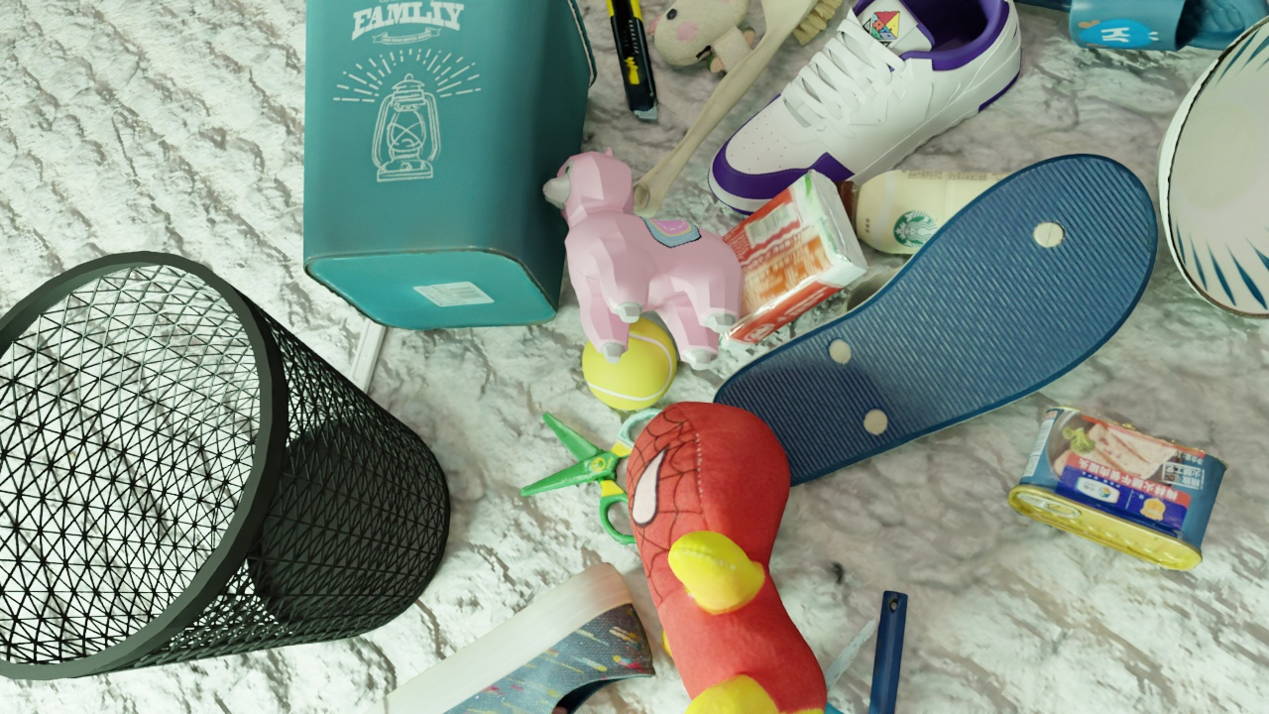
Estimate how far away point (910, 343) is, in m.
0.544
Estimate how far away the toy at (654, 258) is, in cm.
59.9
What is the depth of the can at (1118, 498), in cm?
51.7
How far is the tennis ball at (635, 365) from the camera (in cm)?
62.8
